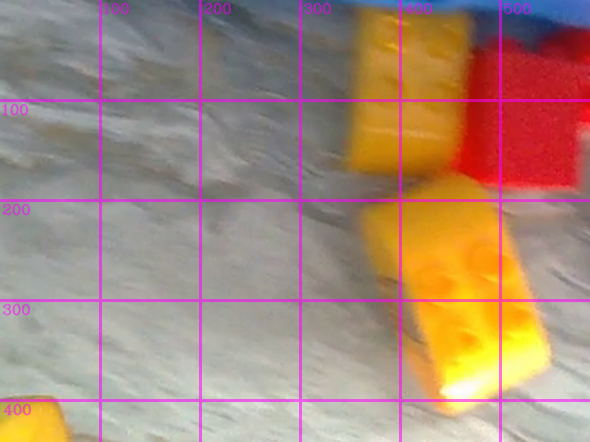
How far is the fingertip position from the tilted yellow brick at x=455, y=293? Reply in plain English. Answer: approx 9.6 cm
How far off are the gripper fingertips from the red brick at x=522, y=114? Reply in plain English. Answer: roughly 12.8 cm
